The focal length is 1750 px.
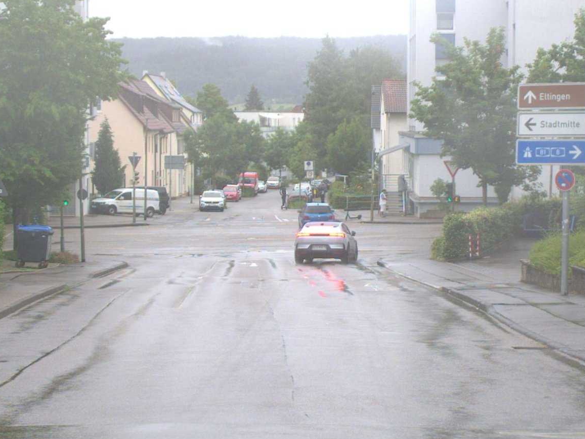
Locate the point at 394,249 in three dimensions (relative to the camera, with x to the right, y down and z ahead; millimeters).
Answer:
(2009, 592, 34549)

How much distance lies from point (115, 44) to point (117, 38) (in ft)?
4.64

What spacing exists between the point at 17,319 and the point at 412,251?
8998 mm

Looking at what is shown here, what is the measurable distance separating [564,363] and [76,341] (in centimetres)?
696

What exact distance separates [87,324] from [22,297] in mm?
7281

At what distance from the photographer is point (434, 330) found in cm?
3451

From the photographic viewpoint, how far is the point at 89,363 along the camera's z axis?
20.2m

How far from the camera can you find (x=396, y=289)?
3478 cm

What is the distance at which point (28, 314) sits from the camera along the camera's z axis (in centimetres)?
3069

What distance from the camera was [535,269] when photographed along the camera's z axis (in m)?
42.1

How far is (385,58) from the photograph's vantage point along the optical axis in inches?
1358

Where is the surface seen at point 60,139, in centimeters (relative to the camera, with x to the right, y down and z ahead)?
(-879, -303, 6652)

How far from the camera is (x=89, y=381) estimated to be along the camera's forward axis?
18.0 metres

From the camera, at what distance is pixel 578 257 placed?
37522mm

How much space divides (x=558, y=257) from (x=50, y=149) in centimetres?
2504

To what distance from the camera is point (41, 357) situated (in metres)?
21.0

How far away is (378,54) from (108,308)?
7276 millimetres

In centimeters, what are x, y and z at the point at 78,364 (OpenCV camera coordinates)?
(-253, 170, 2068)
